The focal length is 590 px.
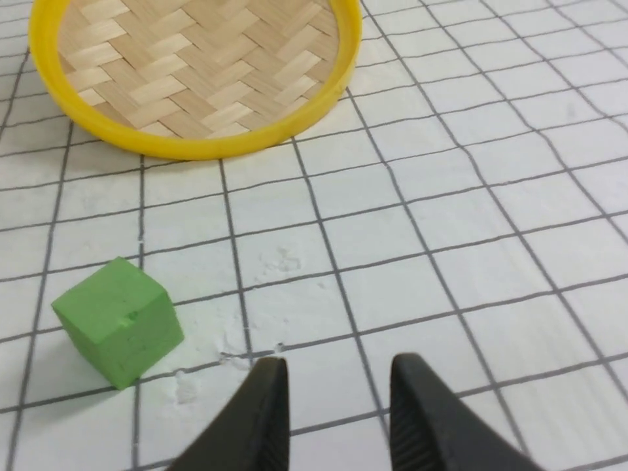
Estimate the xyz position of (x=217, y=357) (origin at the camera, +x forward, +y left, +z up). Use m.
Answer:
(0.259, 0.042, -0.054)

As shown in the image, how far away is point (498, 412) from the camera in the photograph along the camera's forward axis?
0.762 feet

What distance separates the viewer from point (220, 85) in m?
0.410

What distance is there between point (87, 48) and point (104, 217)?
0.500ft

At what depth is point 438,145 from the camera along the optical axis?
364 mm

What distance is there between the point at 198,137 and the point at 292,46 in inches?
4.27

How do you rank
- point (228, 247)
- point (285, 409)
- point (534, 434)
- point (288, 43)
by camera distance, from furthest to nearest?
1. point (288, 43)
2. point (228, 247)
3. point (534, 434)
4. point (285, 409)

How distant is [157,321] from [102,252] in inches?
3.46

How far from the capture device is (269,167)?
36.1 cm

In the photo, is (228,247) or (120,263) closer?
(120,263)

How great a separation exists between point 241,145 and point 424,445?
301mm

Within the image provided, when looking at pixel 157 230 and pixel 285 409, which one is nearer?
pixel 285 409

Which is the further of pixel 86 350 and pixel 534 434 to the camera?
pixel 86 350

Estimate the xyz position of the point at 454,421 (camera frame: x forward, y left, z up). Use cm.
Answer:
(8.8, -2.1, -2.8)

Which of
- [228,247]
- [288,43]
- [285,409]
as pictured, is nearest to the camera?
[285,409]

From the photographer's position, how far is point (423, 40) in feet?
1.533

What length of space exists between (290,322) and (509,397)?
0.323 feet

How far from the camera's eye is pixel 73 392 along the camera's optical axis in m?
0.251

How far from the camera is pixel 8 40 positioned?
53.0 cm

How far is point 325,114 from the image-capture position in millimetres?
396

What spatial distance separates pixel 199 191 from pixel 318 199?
0.072 metres

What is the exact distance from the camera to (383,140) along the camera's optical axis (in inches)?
14.64

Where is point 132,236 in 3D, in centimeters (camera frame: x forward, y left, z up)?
(32.3, 9.9, -0.1)
